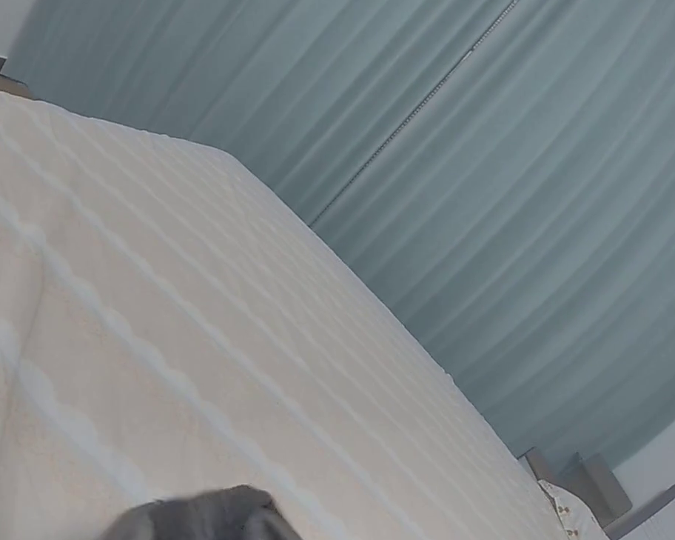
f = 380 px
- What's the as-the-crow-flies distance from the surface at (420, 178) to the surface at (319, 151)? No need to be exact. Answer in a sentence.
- The estimated distance from the surface at (319, 151) to the surface at (420, 178) is 0.3 meters.
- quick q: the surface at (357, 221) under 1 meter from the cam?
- no
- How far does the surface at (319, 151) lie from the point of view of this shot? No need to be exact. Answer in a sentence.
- The distance from the camera to the surface at (319, 151) comes out to 1.3 meters.
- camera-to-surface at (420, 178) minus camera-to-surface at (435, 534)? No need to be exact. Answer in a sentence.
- How much farther the surface at (420, 178) is than the surface at (435, 534) from the camera: 1.0 meters.
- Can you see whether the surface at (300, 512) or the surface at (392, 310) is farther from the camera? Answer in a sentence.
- Between the surface at (300, 512) and the surface at (392, 310), the more distant from the lens is the surface at (392, 310).
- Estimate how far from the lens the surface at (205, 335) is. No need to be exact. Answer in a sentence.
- The camera depth at the surface at (205, 335) is 0.3 meters.
